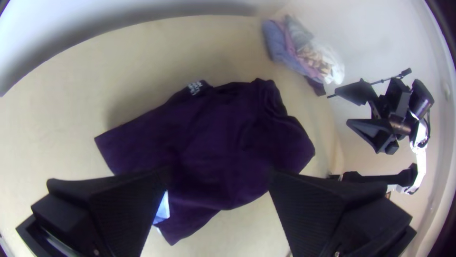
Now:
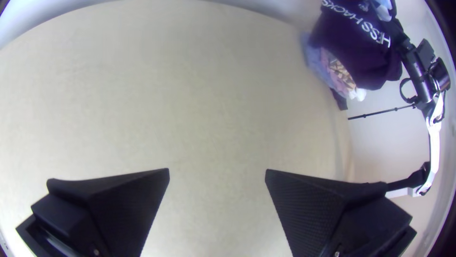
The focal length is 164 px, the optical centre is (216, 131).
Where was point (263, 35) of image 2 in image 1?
[213, 40]
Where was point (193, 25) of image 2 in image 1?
[129, 58]
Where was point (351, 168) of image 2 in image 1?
[338, 155]
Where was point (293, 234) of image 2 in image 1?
on the gripper
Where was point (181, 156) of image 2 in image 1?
hidden
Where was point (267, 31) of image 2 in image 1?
[218, 34]
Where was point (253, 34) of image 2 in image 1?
[200, 44]
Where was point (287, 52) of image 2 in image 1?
[245, 51]
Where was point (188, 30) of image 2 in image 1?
[125, 66]
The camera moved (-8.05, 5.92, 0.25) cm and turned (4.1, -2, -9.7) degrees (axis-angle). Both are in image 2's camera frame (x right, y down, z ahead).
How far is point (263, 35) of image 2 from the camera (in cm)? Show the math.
In image 1: (213, 40)
Lens distortion: too large to triangulate
Depth by eye ≈ 35.2 cm
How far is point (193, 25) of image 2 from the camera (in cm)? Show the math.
In image 1: (129, 58)
Lens distortion: too large to triangulate
Depth by eye ≈ 25.6 cm
